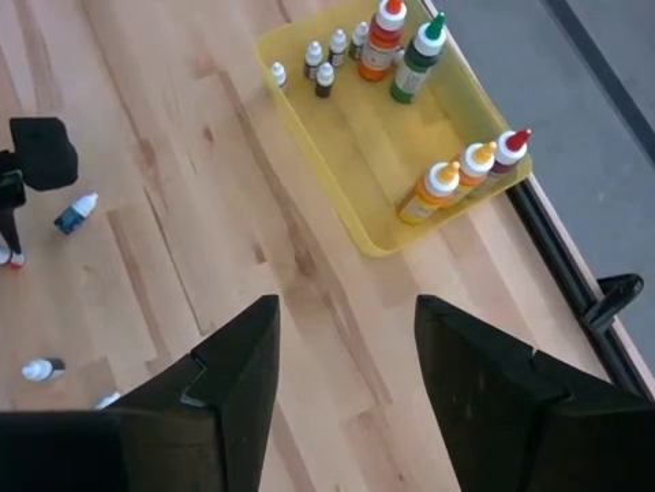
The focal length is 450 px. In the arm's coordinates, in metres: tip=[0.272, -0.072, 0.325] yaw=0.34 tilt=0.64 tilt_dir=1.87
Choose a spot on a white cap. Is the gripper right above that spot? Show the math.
White cap: pixel (314, 49)
Going straight down, the gripper lands at: (312, 356)
Gap right in the picture ≈ -0.001 m
Gap up in the picture ≈ 0.312 m
Picture right, in the arm's axes = (cos(yaw), sin(yaw)) = (cos(0.34), sin(0.34)) = (0.943, 0.333)
Picture up, in the arm's axes = (-sin(yaw), cos(yaw)) = (-0.333, 0.943)
Move = gap right × picture right + gap up × picture up = -0.001 × (0.943, 0.333) + 0.312 × (-0.333, 0.943) = (-0.105, 0.294) m
Target = tip + move = (0.272, -0.072) + (-0.105, 0.294) = (0.167, 0.222) m
Distance to move = √((-0.105)² + 0.294²) = 0.312 m
Lined up (within 0.02 m)? 0.312 ≥ 0.02, so no
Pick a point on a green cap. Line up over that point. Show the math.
Green cap: pixel (435, 26)
Going straight down, the gripper lands at: (312, 356)
Gap right in the picture ≈ 0.111 m
Gap up in the picture ≈ 0.295 m
Picture right, in the arm's axes = (cos(yaw), sin(yaw)) = (cos(0.34), sin(0.34)) = (0.943, 0.333)
Picture up, in the arm's axes = (-sin(yaw), cos(yaw)) = (-0.333, 0.943)
Move = gap right × picture right + gap up × picture up = 0.111 × (0.943, 0.333) + 0.295 × (-0.333, 0.943) = (0.006, 0.315) m
Target = tip + move = (0.272, -0.072) + (0.006, 0.315) = (0.278, 0.243) m
Distance to move = √(0.006² + 0.315²) = 0.315 m
Lined up to begin with (within 0.02 m)? 0.315 ≥ 0.02, so no
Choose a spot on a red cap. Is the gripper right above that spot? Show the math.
Red cap: pixel (517, 138)
Going straight down, the gripper lands at: (312, 356)
Gap right in the picture ≈ 0.178 m
Gap up in the picture ≈ 0.184 m
Picture right, in the arm's axes = (cos(yaw), sin(yaw)) = (cos(0.34), sin(0.34)) = (0.943, 0.333)
Picture up, in the arm's axes = (-sin(yaw), cos(yaw)) = (-0.333, 0.943)
Move = gap right × picture right + gap up × picture up = 0.178 × (0.943, 0.333) + 0.184 × (-0.333, 0.943) = (0.107, 0.233) m
Target = tip + move = (0.272, -0.072) + (0.107, 0.233) = (0.379, 0.161) m
Distance to move = √(0.107² + 0.233²) = 0.256 m
Lined up (within 0.02 m)? 0.256 ≥ 0.02, so no
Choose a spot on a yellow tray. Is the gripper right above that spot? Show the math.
Yellow tray: pixel (373, 141)
Going straight down, the gripper lands at: (312, 356)
Gap right in the picture ≈ 0.066 m
Gap up in the picture ≈ 0.232 m
Picture right, in the arm's axes = (cos(yaw), sin(yaw)) = (cos(0.34), sin(0.34)) = (0.943, 0.333)
Picture up, in the arm's axes = (-sin(yaw), cos(yaw)) = (-0.333, 0.943)
Move = gap right × picture right + gap up × picture up = 0.066 × (0.943, 0.333) + 0.232 × (-0.333, 0.943) = (-0.015, 0.241) m
Target = tip + move = (0.272, -0.072) + (-0.015, 0.241) = (0.257, 0.169) m
Distance to move = √((-0.015)² + 0.241²) = 0.241 m
Lined up (within 0.02 m)? 0.241 ≥ 0.02, so no
